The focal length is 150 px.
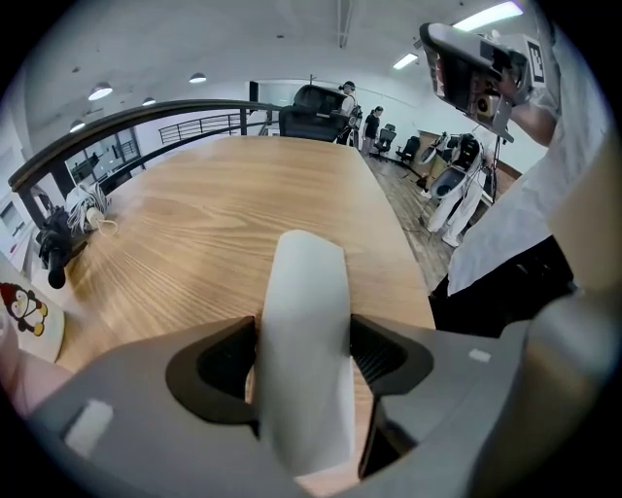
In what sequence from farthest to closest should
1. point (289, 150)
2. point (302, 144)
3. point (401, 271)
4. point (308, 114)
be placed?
point (308, 114) > point (302, 144) > point (289, 150) > point (401, 271)

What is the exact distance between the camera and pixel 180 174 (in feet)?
0.944

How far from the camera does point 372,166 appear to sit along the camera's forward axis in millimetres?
3447

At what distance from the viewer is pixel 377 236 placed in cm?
19.0

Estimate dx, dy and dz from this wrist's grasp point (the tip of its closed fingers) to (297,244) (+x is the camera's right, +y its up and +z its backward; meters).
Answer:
(-0.016, 0.054, -0.008)

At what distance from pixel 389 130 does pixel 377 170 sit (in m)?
1.923

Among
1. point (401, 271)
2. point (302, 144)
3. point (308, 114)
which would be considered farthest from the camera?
point (308, 114)

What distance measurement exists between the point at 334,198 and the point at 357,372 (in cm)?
24.2

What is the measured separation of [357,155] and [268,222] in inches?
23.47

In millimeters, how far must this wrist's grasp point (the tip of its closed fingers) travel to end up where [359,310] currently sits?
38

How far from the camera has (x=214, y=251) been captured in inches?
5.68

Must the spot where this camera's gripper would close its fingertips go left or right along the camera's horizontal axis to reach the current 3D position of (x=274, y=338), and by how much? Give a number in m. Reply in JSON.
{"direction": "left", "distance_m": 0.028}

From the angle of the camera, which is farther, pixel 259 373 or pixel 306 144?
pixel 306 144

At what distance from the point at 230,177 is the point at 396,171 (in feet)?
15.447

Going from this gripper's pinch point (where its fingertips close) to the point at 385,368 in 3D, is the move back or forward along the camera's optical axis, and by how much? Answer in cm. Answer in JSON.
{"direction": "back", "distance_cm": 5.7}

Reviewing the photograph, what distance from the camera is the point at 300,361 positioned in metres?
0.069

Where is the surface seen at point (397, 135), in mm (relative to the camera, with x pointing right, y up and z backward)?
(3028, 3700, -3792)

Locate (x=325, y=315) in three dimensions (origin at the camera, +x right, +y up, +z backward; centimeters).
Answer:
(1.2, -4.7, -9.1)

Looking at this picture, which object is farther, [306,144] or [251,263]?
[306,144]

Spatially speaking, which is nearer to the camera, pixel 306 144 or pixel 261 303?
pixel 261 303

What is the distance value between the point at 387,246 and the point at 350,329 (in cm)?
12.8

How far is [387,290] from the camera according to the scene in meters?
0.133

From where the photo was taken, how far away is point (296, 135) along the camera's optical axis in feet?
2.905

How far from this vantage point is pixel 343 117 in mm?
825

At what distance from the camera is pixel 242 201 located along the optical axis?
215mm

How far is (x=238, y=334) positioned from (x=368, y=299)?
0.364ft

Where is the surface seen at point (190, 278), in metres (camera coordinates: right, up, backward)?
(-0.114, -0.033, -0.118)
